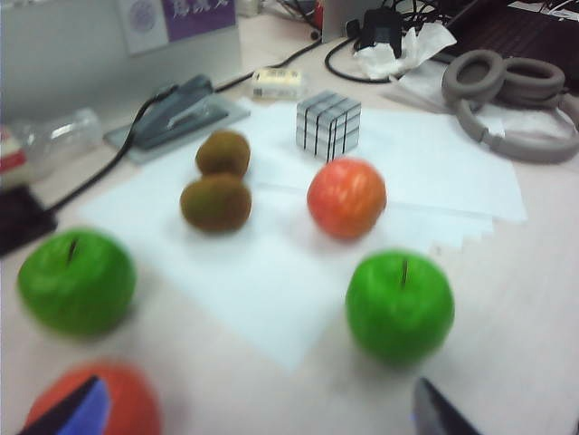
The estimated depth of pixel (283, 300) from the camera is 36.1 centimeters.
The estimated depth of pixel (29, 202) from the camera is 44.6 centimeters.
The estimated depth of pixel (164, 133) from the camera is 53.4 centimeters.
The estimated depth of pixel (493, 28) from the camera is 77.7 centimeters.
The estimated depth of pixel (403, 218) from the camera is 43.8 centimeters.
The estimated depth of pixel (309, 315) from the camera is 34.9 centimeters.
